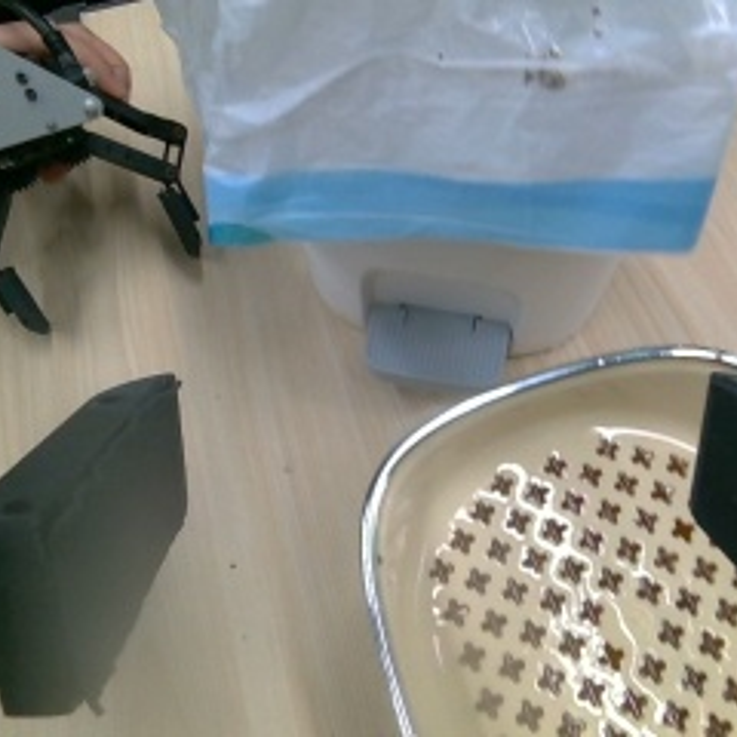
> real length of the grey push button?
A. 6 cm
B. 2 cm
C. 4 cm
A
> Of the two, the grey push button and the plastic bag, which is closest to the camera?
A. the plastic bag
B. the grey push button
A
